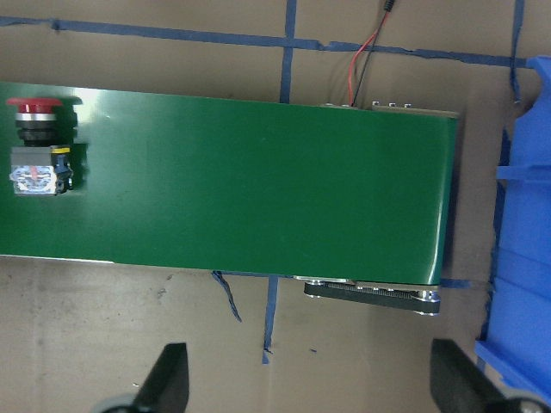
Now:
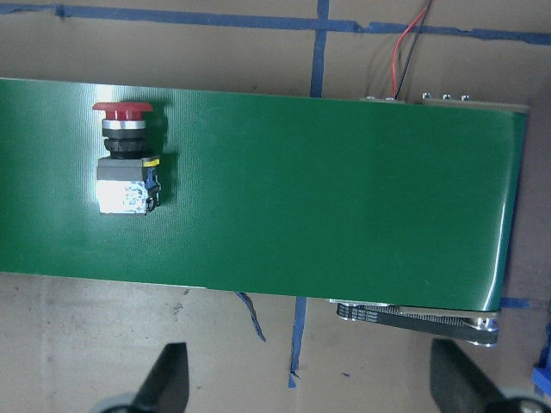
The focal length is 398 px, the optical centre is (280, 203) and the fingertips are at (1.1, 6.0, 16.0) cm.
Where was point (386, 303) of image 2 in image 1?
[344, 278]
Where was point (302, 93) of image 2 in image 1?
[271, 100]
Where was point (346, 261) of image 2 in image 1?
[308, 242]
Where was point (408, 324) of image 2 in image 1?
[366, 300]
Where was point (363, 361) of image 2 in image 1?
[328, 338]
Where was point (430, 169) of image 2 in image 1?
[378, 164]
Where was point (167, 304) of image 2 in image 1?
[151, 288]
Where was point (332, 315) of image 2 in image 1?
[301, 295]
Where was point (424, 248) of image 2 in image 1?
[374, 230]
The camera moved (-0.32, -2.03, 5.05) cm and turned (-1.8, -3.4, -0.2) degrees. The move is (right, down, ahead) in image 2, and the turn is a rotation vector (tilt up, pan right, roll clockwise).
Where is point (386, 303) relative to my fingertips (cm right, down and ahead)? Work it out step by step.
In image 1: (344, 278)
Lens distortion: small
Without the rotation = (344, 278) rotated by (1.8, 3.4, 0.2) degrees = (368, 266)
Shift in y = 266 - 303 = -37 px
Pixels from centre = 266 - 203 = 63 px
Depth = (focal length * move down - pixels from centre * move ahead) / shift = (398 * (-2.03) - 63 * 5.05) / (-37) = (-807.94 - 318.15) / (-37) = -1126.09 / (-37) = 30.4 cm
Right of the camera = (x - centre x) * depth / focal length = (386 - 280) * 30.4 / 398 = 8.1 cm
Down from the camera = (y - centre y) * depth / focal length = (303 - 203) * 30.4 / 398 = 7.6 cm
From the fingertips = (right, down, depth) - fingertips = (8.1, 7.6, 30.4) - (1.1, 6.0, 16.0) = (7.0, 1.6, 14.4) cm
Is that point where the fingertips would close? no
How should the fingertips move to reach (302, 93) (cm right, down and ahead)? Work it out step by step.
In image 1: (271, 100)
Lens distortion: small
Without the rotation = (271, 100) rotated by (1.8, 3.4, 0.2) degrees = (295, 87)
Shift in x = 295 - 302 = -7 px, too small to triangulate
Estimated depth ~ 35.8 cm
Right of the camera = (x - centre x) * depth / focal length = (302 - 280) * 35.8 / 398 = 2.0 cm
Down from the camera = (y - centre y) * depth / focal length = (93 - 203) * 35.8 / 398 = -9.9 cm
From the fingertips = (right, down, depth) - fingertips = (2.0, -9.9, 35.8) - (1.1, 6.0, 16.0) = (0.9, -15.9, 19.8) cm
Is that point where the fingertips would close? no
